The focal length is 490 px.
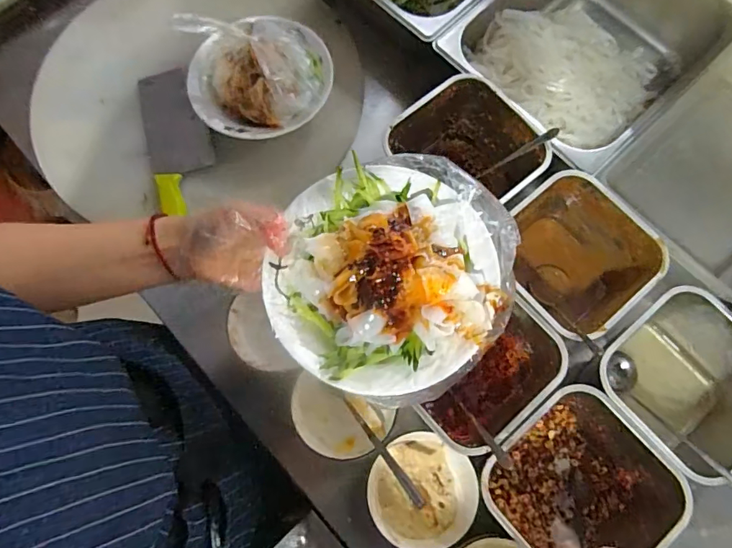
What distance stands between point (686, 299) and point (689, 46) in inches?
16.78

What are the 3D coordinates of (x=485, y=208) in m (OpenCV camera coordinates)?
(0.102, -0.055, 0.415)

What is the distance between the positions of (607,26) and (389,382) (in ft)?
2.169

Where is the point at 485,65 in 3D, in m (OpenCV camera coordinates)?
(0.162, -0.283, 0.663)

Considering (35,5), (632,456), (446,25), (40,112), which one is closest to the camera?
(632,456)

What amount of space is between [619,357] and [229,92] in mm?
584

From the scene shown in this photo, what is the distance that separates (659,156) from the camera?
2.531 feet

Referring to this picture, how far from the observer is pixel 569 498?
0.548 m

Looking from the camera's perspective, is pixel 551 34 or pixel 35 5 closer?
pixel 551 34

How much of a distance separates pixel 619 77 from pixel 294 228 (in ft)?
1.762

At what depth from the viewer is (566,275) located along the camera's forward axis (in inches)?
24.37

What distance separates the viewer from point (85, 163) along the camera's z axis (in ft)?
2.299

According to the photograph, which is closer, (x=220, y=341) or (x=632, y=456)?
(x=632, y=456)

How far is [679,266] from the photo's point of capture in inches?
21.08

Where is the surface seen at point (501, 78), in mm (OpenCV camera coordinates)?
(183, -263, 657)

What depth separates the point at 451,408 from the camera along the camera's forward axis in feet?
1.849

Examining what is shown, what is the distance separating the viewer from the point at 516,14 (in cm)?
66.0

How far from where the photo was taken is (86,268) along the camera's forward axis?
405mm

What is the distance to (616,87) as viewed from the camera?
661mm

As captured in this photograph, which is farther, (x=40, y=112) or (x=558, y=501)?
(x=40, y=112)

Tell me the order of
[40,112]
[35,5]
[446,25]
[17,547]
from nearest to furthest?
[17,547] → [446,25] → [40,112] → [35,5]

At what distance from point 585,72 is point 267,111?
0.425 meters

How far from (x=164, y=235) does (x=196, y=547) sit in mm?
273
